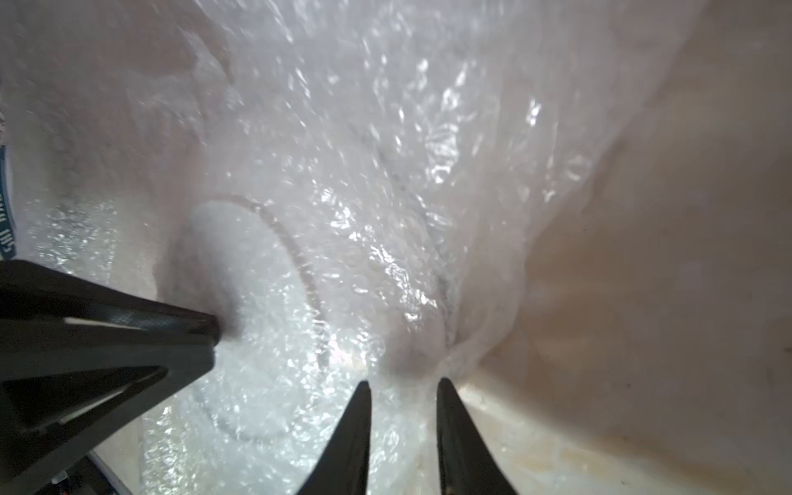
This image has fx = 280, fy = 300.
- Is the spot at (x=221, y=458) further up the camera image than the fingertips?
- No.
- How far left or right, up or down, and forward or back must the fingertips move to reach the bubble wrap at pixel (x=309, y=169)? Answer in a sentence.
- Seen from the gripper's frame, the fingertips reach the bubble wrap by moving 0.035 m left, 0.064 m up and 0.048 m forward.
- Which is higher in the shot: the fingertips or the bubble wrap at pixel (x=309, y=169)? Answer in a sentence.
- In the shot, the bubble wrap at pixel (x=309, y=169) appears higher than the fingertips.
